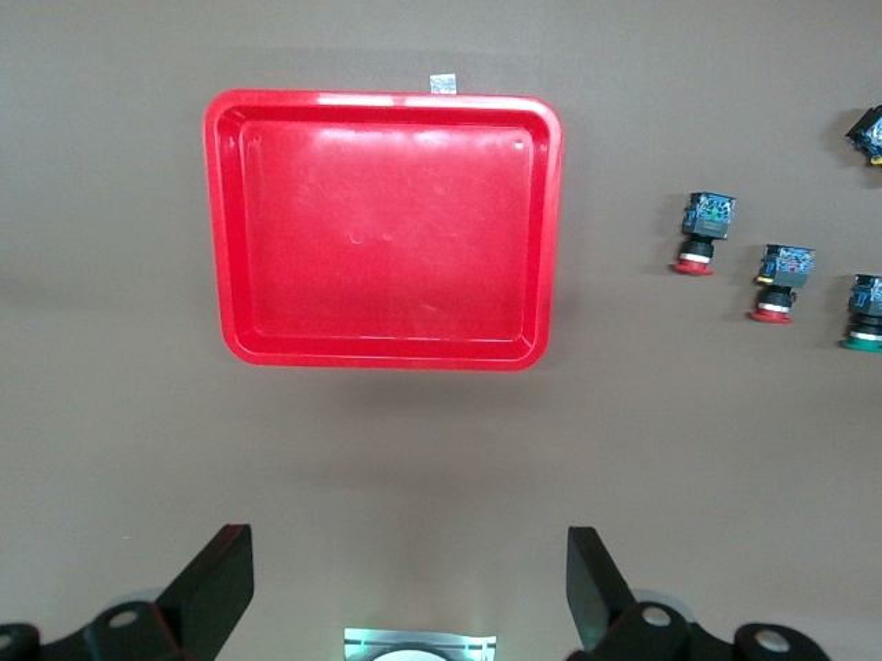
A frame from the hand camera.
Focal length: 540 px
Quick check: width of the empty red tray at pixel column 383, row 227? 328 millimeters
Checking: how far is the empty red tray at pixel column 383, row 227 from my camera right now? 536 millimeters
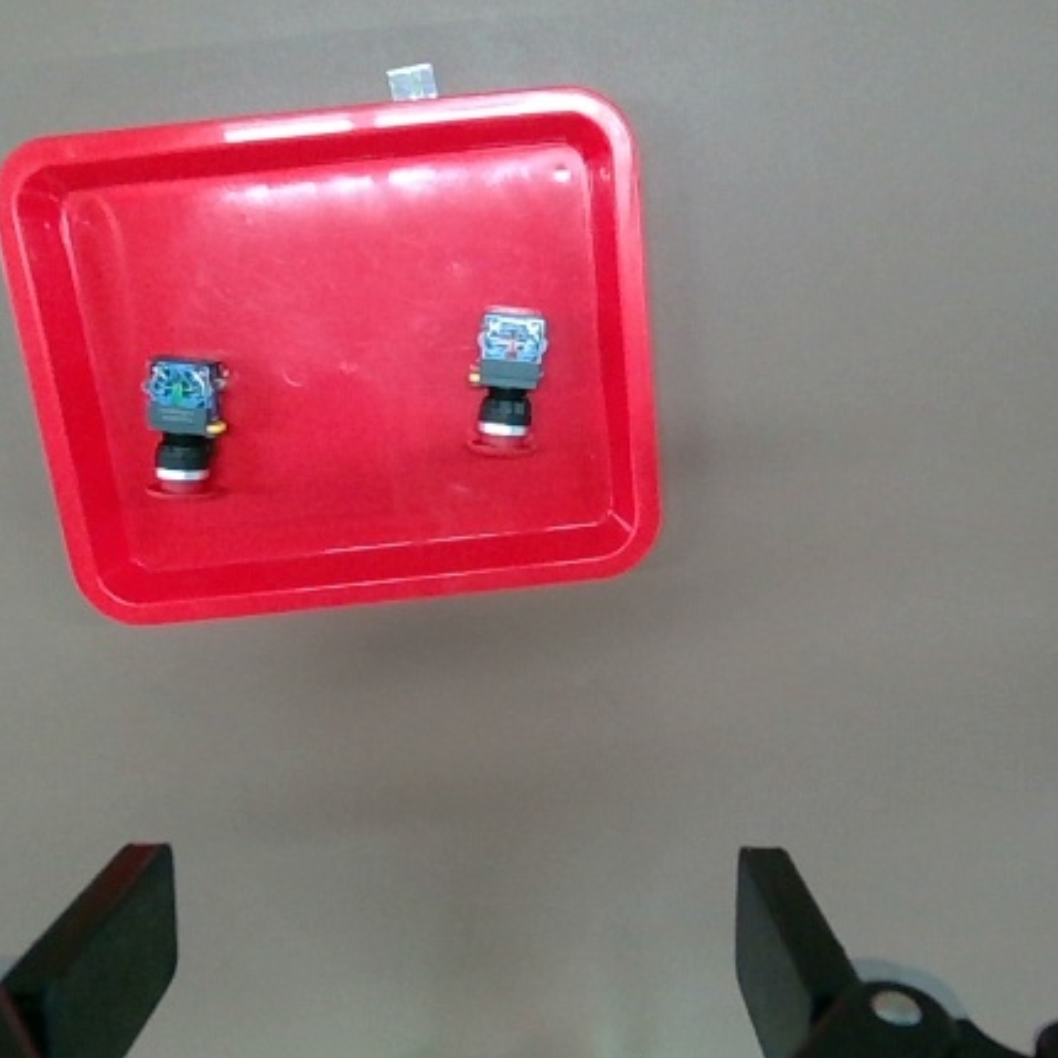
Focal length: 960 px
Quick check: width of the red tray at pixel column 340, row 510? 330 millimeters
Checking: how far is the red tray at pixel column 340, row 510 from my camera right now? 555 millimeters
